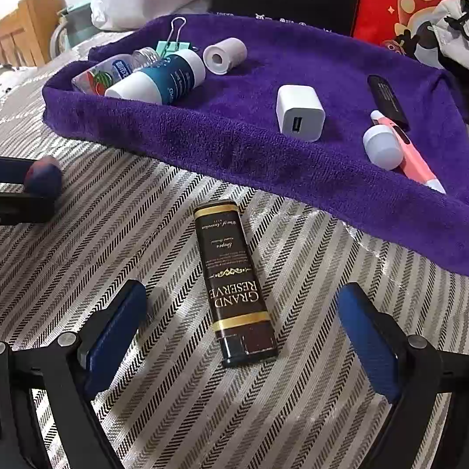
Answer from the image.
[INFO] the dark brown gold-banded tube at pixel (x=234, y=286) width, estimated (meters): 0.022
[INFO] sensor-to-dark brown gold-banded tube at pixel (x=234, y=286) distance (meters): 0.109
